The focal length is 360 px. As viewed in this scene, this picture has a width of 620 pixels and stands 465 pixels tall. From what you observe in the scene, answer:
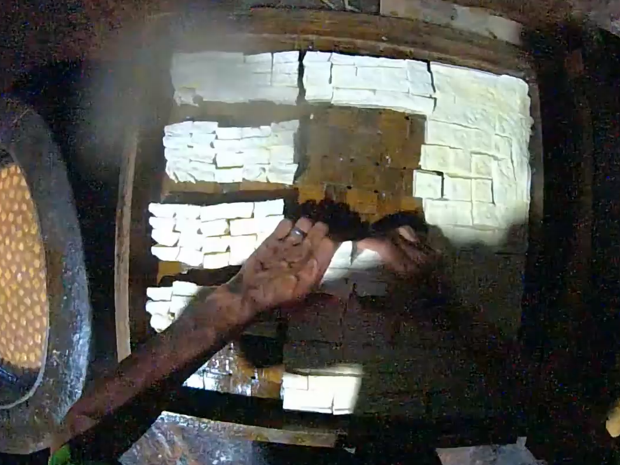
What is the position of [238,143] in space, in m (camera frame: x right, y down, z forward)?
(-0.093, -0.119, 0.458)

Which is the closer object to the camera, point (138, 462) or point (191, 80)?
point (191, 80)

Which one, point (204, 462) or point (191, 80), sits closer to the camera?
point (191, 80)

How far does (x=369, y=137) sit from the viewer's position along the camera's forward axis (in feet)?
1.571

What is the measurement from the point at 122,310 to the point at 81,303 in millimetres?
313

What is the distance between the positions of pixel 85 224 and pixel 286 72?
52.4cm

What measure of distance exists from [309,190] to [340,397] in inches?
11.19

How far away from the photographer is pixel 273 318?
0.450m

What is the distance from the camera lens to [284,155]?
45.8 centimetres

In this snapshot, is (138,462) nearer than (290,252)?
No

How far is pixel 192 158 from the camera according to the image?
45.6cm

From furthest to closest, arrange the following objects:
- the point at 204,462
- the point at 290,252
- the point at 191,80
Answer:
the point at 204,462 > the point at 191,80 > the point at 290,252

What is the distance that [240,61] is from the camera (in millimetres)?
458

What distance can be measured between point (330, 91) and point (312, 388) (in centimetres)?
40.0

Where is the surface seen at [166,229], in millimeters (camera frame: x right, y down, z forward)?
(-190, -7, 451)

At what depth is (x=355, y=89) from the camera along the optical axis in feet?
1.489

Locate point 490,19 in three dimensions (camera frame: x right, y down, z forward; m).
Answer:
(0.405, -0.501, 0.644)

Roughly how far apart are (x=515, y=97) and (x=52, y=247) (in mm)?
945

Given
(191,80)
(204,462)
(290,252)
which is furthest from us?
(204,462)

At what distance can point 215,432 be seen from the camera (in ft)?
4.147

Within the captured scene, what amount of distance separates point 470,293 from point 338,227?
0.198 m

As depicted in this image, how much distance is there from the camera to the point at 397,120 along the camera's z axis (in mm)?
475

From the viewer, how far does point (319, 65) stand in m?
0.454
